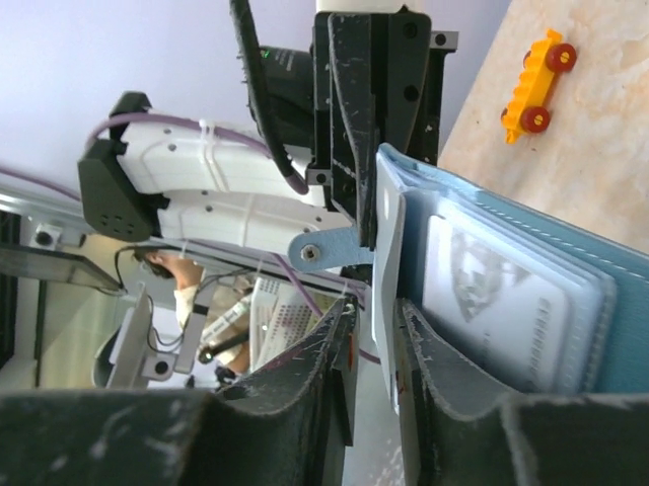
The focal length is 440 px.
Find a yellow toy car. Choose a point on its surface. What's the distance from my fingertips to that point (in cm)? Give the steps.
Where the fingertips would meet: at (373, 306), depth: about 14.9 cm
Yellow toy car: at (551, 58), depth: about 43.8 cm
Forward = object depth - fingertip depth = 43.8 - 14.9 = 28.9 cm
Right of the fingertips: about 17.1 cm
Down from the fingertips: about -21.0 cm
Total distance = sqrt(forward^2 + right^2 + down^2) = sqrt(28.9^2 + 17.1^2 + (-21.0)^2) = 39.6 cm
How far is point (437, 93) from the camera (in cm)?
25.3
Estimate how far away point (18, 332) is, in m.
3.70
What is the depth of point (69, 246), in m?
0.77
